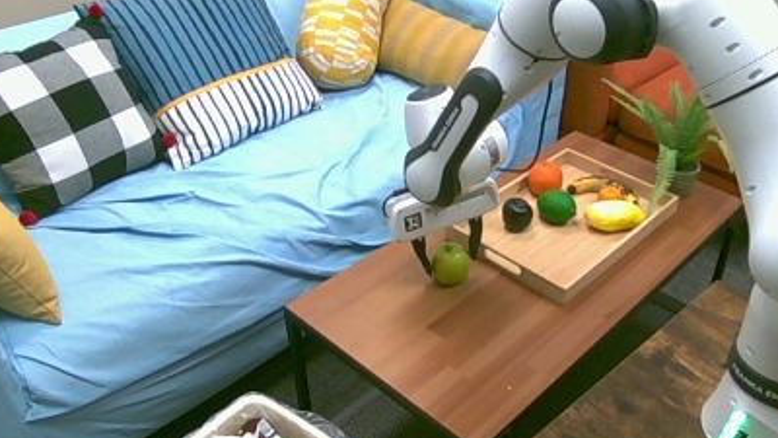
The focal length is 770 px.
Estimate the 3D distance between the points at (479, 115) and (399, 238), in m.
0.354
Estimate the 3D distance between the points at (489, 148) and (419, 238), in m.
0.248
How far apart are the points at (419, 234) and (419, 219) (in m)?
0.031
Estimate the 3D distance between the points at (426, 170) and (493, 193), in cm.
25.4
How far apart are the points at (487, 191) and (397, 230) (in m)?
0.170
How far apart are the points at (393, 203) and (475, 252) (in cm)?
19.9
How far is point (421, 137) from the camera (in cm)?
121.3
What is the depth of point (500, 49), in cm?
98.9
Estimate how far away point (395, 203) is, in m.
1.288
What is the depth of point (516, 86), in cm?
100.0
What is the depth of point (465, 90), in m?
1.019
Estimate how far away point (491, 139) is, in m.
1.163
